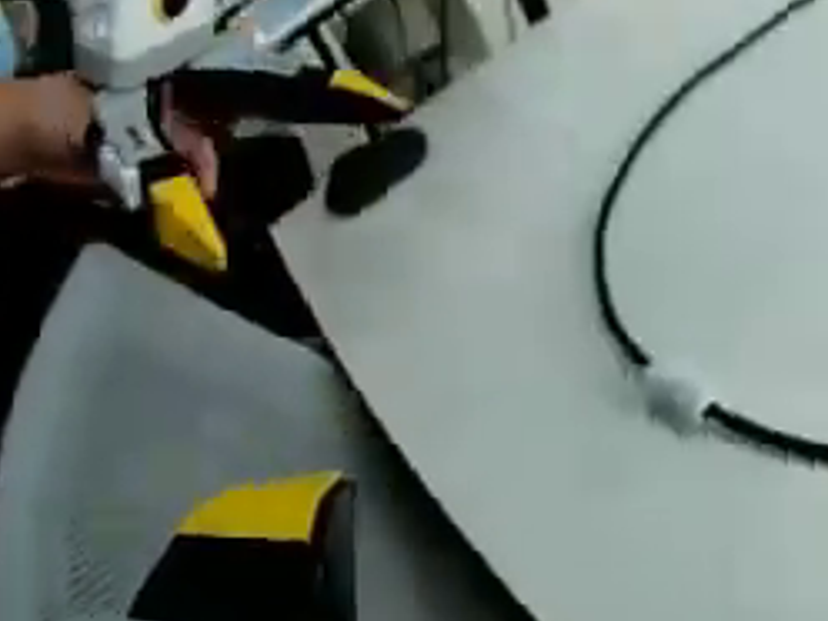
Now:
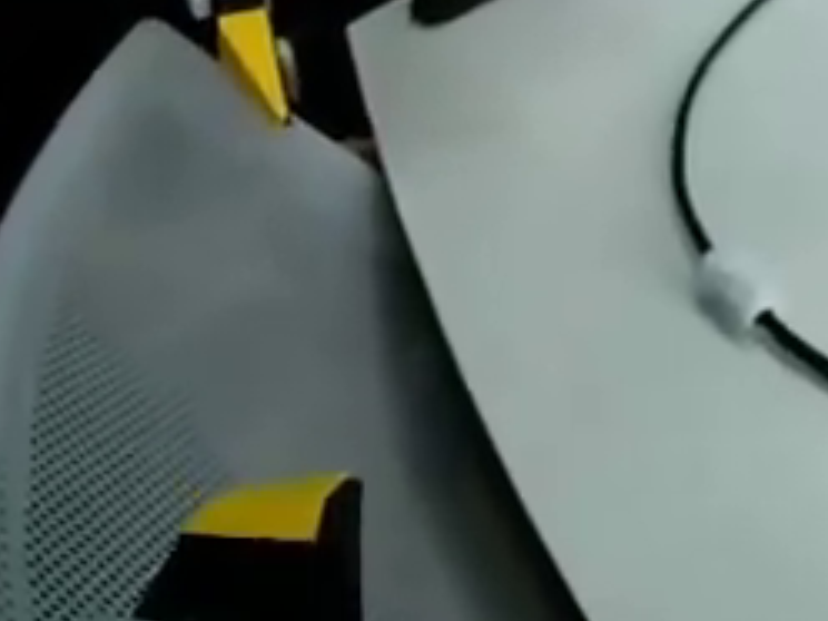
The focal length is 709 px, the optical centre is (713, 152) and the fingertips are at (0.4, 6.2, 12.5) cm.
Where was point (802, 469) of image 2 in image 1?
[759, 526]
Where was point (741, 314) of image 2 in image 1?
[690, 412]
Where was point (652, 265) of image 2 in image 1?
[597, 388]
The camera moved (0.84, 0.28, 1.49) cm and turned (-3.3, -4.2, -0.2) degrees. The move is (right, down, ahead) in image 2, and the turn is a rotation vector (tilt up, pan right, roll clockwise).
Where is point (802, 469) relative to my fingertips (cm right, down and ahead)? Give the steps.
Match in image 1: (759, 526)
Lens distortion: too large to triangulate
Depth ≈ 21.1 cm
Right of the camera ≈ 2.9 cm
Down from the camera ≈ 10.2 cm
From the fingertips = (right, down, depth) - fingertips = (2.9, 10.2, 21.1) - (0.4, 6.2, 12.5) = (2.5, 4.0, 8.6) cm
If I closed now, would that point be between the fingertips? no
